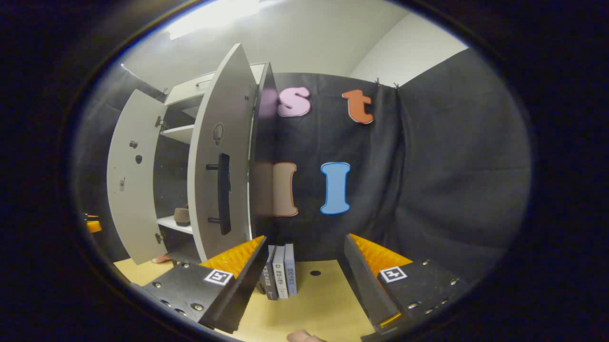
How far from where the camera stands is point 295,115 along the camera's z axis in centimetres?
79.7

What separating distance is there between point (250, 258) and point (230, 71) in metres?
0.374

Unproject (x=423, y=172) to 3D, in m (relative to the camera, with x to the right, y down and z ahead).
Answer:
(0.650, -0.011, 0.653)

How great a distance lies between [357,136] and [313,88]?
1.431 ft

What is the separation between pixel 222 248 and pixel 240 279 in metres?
0.232

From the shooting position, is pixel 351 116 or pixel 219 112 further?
pixel 351 116

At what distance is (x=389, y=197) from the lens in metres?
0.829

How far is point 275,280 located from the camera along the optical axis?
0.441 m

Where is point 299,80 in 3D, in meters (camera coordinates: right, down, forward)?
(-0.034, -0.678, 0.803)

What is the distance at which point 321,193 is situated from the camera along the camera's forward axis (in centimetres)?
81.7

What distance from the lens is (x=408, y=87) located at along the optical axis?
0.693 metres

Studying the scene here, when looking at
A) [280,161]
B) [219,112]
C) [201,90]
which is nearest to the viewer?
[219,112]

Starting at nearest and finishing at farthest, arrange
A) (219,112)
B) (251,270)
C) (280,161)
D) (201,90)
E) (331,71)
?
(251,270) → (219,112) → (201,90) → (280,161) → (331,71)

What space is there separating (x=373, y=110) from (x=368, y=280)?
1017 mm

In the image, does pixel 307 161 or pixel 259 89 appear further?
pixel 307 161

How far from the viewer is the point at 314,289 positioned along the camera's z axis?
54.1cm

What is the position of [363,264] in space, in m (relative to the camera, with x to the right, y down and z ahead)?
(0.041, 0.072, 0.084)

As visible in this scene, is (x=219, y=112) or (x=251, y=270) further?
(x=219, y=112)

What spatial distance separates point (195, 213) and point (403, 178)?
996mm

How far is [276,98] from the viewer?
29.08 inches

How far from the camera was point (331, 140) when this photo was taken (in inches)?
32.01

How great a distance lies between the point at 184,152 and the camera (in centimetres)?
66.5

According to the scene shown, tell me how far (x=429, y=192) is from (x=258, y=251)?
85.0 centimetres
